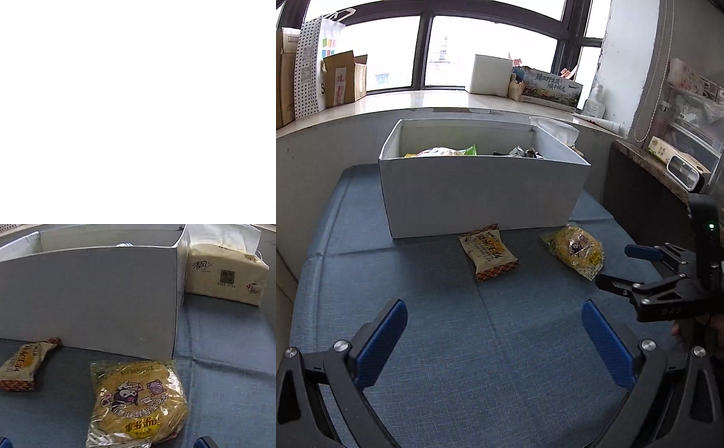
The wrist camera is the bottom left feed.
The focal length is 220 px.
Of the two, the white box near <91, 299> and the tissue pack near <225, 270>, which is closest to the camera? The white box.
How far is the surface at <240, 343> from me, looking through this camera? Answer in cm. 25.6 centimetres.
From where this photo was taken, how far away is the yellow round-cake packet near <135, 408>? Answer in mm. 162 millimetres.
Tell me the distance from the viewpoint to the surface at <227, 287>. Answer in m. 0.332 metres.
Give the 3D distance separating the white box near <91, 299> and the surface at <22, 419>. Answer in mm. 134 millimetres.
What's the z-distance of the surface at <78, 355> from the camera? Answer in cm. 24.2 centimetres.
